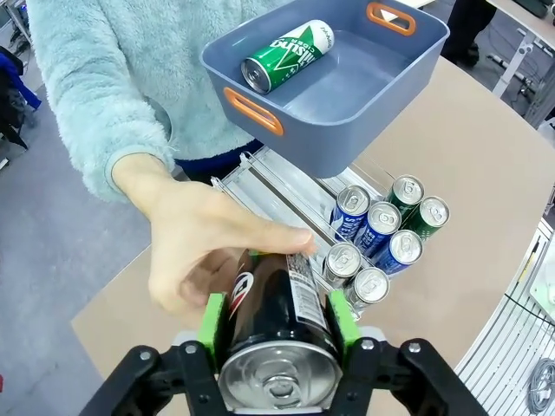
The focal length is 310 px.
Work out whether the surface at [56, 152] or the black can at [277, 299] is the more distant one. the surface at [56, 152]
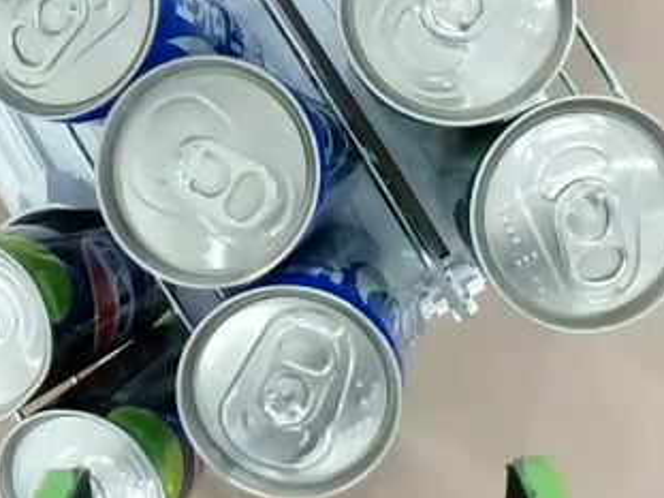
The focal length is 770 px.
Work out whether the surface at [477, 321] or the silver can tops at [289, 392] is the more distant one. the surface at [477, 321]
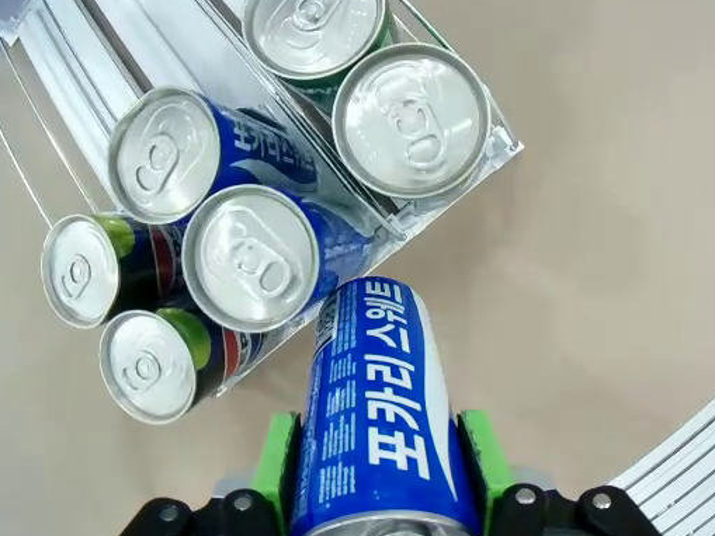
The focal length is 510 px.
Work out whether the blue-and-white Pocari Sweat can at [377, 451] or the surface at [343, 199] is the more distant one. the surface at [343, 199]
